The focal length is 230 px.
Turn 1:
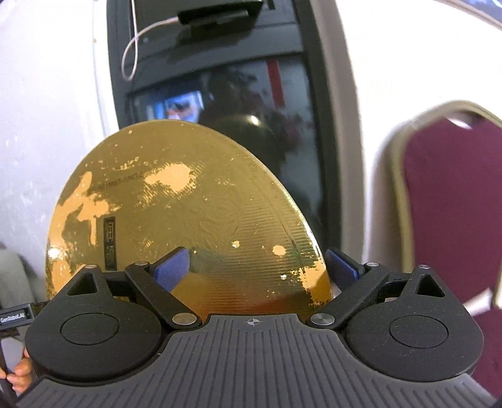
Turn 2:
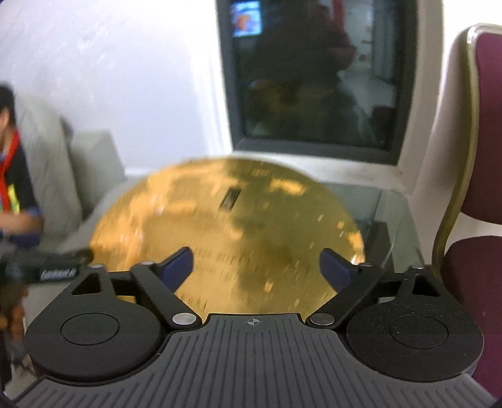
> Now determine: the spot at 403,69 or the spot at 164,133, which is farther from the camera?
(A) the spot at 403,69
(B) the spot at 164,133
B
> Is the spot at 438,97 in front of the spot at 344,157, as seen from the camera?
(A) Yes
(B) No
A
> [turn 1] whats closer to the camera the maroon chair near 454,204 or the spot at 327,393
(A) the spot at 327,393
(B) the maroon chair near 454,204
A
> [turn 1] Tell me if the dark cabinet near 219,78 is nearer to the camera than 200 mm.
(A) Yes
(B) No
B
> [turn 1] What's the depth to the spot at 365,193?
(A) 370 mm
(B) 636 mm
A
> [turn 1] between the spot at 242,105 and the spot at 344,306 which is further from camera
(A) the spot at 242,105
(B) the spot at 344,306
A
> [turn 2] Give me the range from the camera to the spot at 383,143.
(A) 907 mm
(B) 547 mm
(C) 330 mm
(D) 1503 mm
B
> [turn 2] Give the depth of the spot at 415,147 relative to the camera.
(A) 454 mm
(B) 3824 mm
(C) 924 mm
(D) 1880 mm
A
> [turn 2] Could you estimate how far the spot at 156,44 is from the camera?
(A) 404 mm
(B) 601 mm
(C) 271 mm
A
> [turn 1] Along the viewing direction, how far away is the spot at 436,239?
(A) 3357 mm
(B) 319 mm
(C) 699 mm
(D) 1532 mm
B
